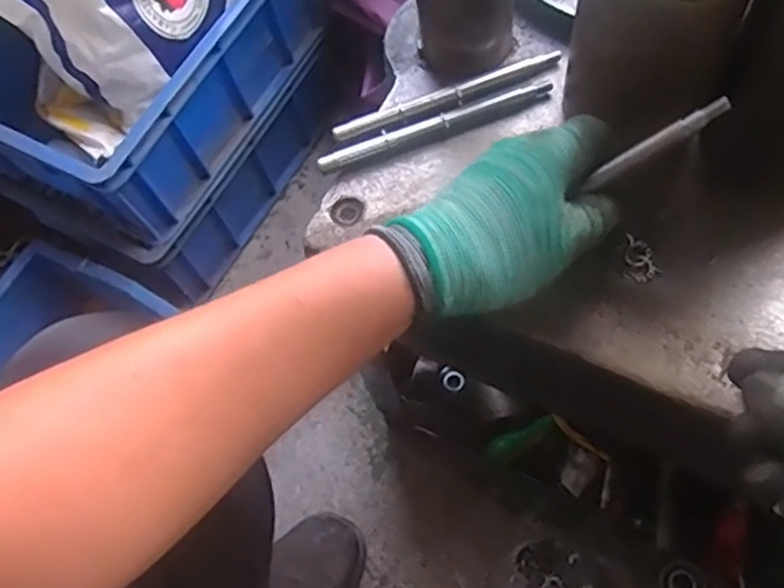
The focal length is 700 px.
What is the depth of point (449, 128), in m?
0.459
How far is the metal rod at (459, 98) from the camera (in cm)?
47.1
